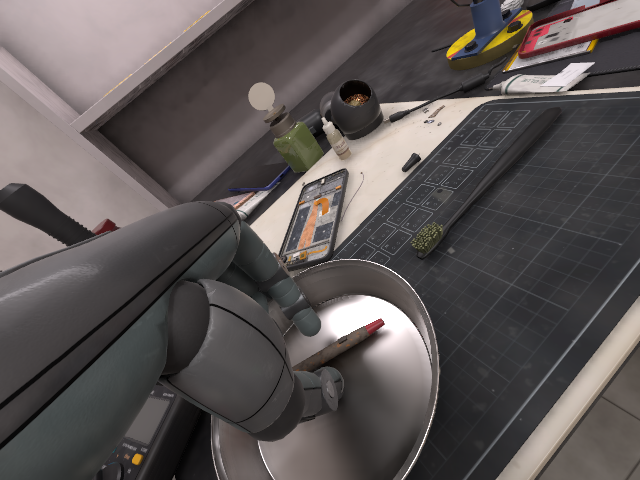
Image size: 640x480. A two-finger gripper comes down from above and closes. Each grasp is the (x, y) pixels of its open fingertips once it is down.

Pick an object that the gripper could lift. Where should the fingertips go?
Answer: [[472, 179], [505, 189]]

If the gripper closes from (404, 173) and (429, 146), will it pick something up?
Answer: No

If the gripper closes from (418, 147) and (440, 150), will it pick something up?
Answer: No

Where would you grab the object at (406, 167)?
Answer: [[398, 159], [427, 169]]

